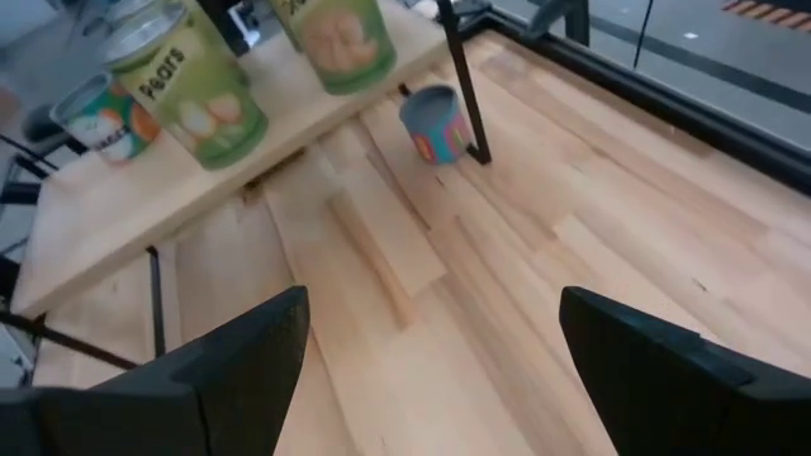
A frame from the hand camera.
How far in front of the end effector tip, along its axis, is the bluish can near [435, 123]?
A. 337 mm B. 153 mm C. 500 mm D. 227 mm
A. 337 mm
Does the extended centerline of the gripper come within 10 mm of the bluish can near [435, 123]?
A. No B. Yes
A. No
